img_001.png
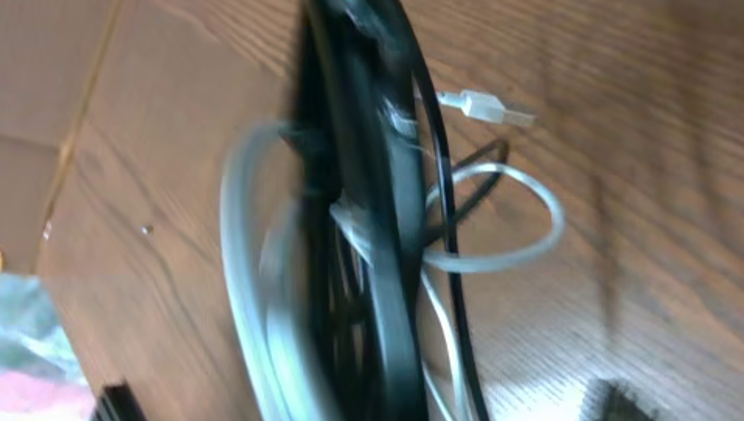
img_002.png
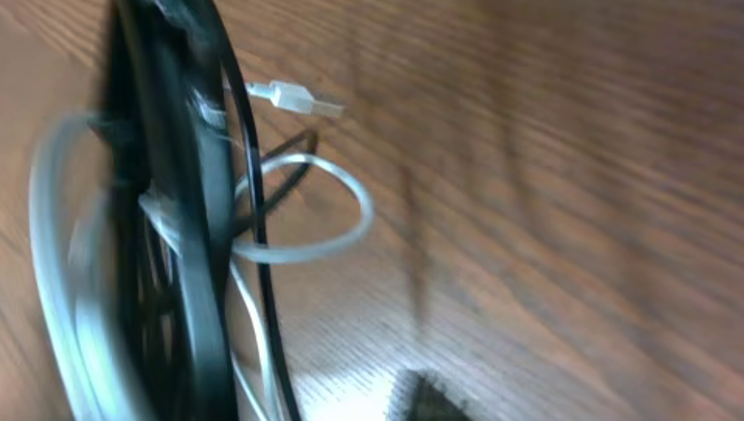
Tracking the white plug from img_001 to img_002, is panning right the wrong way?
yes
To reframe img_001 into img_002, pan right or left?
right
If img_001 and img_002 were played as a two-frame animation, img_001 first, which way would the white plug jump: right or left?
left
